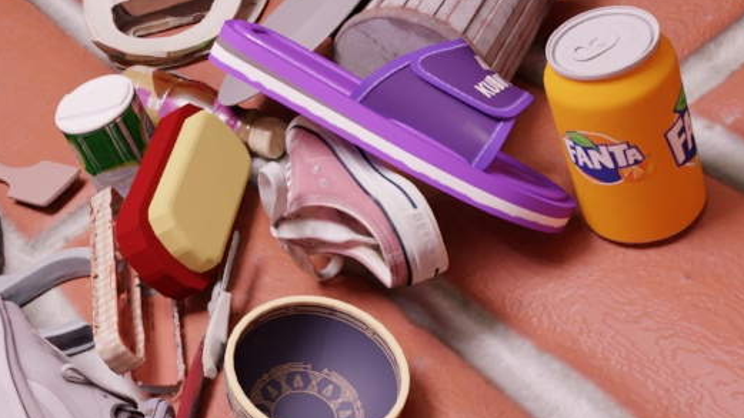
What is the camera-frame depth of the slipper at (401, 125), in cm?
87.8
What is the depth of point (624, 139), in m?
0.787
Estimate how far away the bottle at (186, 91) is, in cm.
110.8
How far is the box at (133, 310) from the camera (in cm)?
96.6
